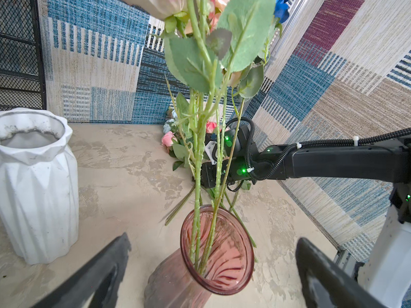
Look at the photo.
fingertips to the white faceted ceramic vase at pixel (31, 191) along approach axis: 4 inches
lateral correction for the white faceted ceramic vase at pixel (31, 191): Left
